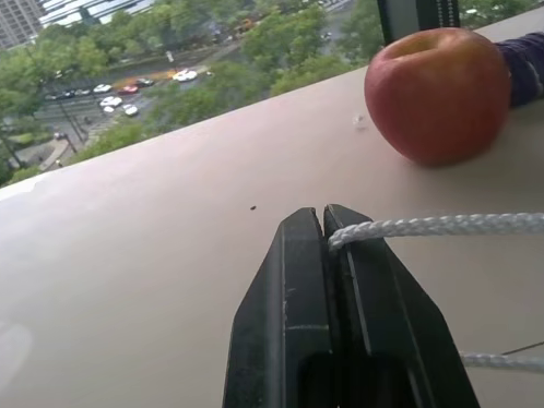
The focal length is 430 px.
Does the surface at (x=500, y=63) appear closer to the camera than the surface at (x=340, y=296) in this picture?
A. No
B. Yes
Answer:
A.
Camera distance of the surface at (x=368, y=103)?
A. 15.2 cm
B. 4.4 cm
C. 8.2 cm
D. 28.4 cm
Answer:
D.
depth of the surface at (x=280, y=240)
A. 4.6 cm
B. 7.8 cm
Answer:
B.
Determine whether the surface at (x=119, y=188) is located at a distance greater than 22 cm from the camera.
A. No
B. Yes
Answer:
B.
